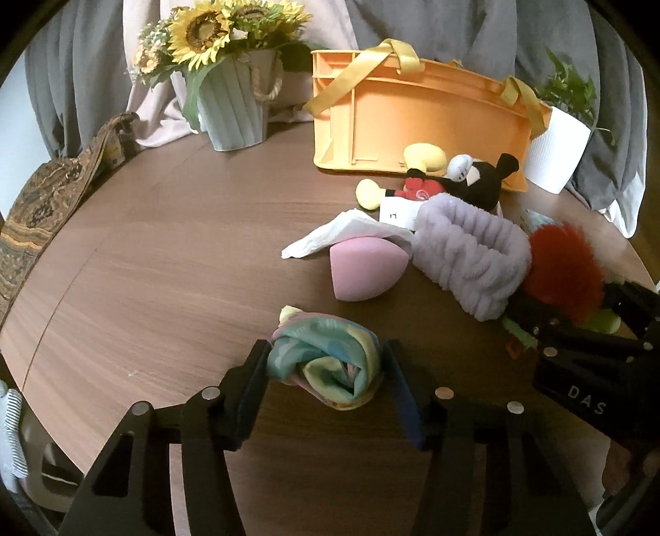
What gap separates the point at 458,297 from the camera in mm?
149

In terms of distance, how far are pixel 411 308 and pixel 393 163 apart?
0.19 metres

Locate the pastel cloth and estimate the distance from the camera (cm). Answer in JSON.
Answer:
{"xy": [325, 363], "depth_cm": 10.0}

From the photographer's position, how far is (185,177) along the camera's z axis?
0.995 ft

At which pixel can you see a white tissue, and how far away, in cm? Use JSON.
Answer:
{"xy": [342, 235], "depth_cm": 13.9}

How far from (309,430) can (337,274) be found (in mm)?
82

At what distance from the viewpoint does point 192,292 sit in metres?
0.17

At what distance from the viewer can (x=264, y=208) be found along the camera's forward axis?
23.1 cm

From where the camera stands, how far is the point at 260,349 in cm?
10.3

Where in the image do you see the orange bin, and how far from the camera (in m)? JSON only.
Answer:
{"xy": [417, 115], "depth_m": 0.213}

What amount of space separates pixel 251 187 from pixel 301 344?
21.8cm

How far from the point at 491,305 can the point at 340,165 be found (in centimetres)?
20.9

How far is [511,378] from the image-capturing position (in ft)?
0.39

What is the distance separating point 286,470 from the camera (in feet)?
0.31

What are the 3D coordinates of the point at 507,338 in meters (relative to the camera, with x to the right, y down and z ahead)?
(0.121, 0.039, 0.136)

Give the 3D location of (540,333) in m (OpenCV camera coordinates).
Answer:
(0.114, 0.028, 0.097)

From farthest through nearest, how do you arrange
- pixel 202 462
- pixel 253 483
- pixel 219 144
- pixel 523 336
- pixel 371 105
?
pixel 219 144 > pixel 371 105 > pixel 523 336 > pixel 253 483 > pixel 202 462

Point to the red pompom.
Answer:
(565, 268)

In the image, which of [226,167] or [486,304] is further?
[226,167]

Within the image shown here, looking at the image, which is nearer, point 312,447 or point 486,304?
point 312,447

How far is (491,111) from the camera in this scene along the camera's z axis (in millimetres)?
189
